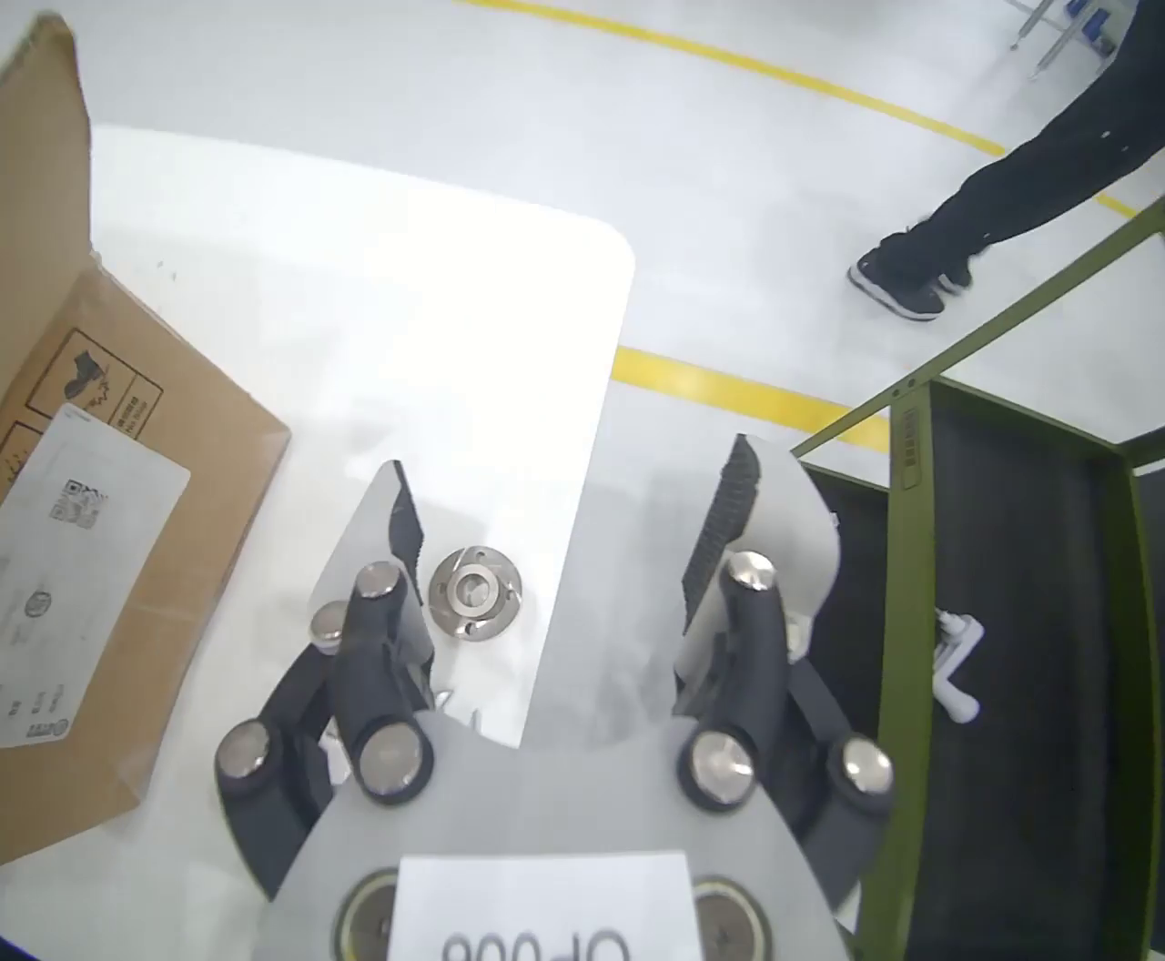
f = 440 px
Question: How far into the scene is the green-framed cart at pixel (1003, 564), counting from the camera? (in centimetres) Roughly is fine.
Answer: 51 cm.

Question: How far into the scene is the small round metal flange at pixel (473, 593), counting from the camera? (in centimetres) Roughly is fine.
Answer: 26 cm.

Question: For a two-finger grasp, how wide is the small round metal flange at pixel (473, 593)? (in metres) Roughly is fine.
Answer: 0.06 m.

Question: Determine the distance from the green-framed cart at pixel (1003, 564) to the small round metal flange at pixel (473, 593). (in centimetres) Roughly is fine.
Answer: 66 cm.

